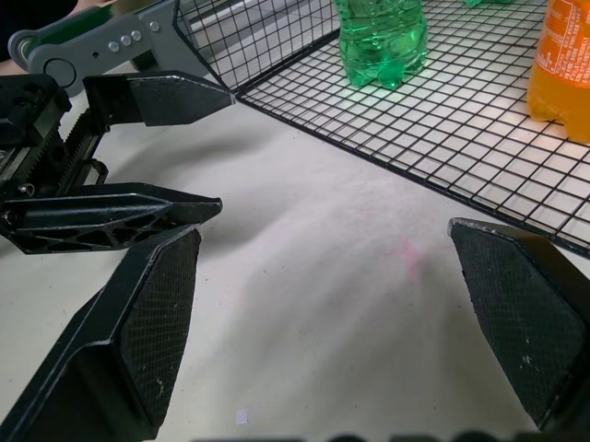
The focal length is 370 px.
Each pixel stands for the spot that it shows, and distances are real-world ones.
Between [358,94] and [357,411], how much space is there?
0.710 ft

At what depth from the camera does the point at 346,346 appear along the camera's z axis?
0.137m

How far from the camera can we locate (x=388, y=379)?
125mm

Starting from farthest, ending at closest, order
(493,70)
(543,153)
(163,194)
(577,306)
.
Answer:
(493,70), (543,153), (163,194), (577,306)

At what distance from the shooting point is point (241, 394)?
0.445ft

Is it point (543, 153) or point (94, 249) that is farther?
point (543, 153)

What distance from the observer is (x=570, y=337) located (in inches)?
2.36

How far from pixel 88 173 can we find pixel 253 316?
10.4cm

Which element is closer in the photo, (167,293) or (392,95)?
(167,293)

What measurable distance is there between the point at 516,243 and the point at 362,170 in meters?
0.136

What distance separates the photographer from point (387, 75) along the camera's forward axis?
0.254m

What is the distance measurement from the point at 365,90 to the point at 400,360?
20.4 centimetres

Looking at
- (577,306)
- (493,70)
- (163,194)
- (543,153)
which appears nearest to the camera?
(577,306)

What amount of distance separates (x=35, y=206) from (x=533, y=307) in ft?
0.486

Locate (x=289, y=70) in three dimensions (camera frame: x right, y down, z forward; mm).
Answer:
(-1, -135, 326)

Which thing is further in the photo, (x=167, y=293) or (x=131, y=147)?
(x=131, y=147)

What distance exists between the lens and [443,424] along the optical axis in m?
0.109

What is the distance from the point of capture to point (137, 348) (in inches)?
2.50

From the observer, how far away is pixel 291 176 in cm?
21.9

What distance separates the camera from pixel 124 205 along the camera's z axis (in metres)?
0.125

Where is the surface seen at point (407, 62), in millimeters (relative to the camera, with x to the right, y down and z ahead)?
(82, -111, 254)

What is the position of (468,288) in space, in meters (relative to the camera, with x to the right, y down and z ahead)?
(0.047, 0.018, 0.095)

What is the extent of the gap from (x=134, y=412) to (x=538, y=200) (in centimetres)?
17.3
